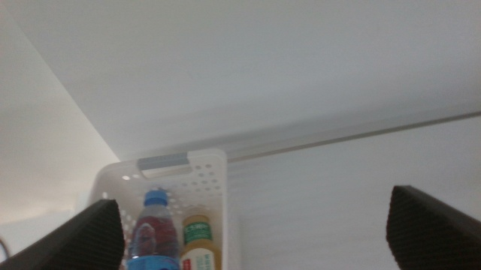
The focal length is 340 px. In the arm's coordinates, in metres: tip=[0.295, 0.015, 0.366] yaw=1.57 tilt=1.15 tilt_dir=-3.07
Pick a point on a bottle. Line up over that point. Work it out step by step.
Bottle: at (154, 244)
Where the gripper would land: below the picture
Error right in the picture ≈ -0.163 m
Error up in the picture ≈ 0.136 m
Picture right, in the arm's axes = (cos(yaw), sin(yaw)) = (cos(1.57), sin(1.57)) = (0.001, 1.000)
Picture up, in the arm's axes = (-sin(yaw), cos(yaw)) = (-1.000, 0.001)
Move = error right · picture right + error up · picture up = -0.163 · (0.001, 1.000) + 0.136 · (-1.000, 0.001) = (-0.136, -0.163) m
New position = tip + move = (0.295, 0.015) + (-0.136, -0.163) = (0.159, -0.148) m
Length of the move = √((-0.136)² + (-0.163)²) = 0.212 m
Lined up already (within 0.02 m)? 0.212 ≥ 0.02, so no
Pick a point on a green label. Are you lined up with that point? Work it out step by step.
Green label: at (198, 231)
Where the gripper would land: below the picture
Error right in the picture ≈ -0.129 m
Error up in the picture ≈ 0.179 m
Picture right, in the arm's axes = (cos(yaw), sin(yaw)) = (cos(1.57), sin(1.57)) = (0.001, 1.000)
Picture up, in the arm's axes = (-sin(yaw), cos(yaw)) = (-1.000, 0.001)
Move = error right · picture right + error up · picture up = -0.129 · (0.001, 1.000) + 0.179 · (-1.000, 0.001) = (-0.179, -0.129) m
New position = tip + move = (0.295, 0.015) + (-0.179, -0.129) = (0.116, -0.114) m
Length of the move = √((-0.179)² + (-0.129)²) = 0.221 m
Lined up (within 0.02 m)? 0.221 ≥ 0.02, so no
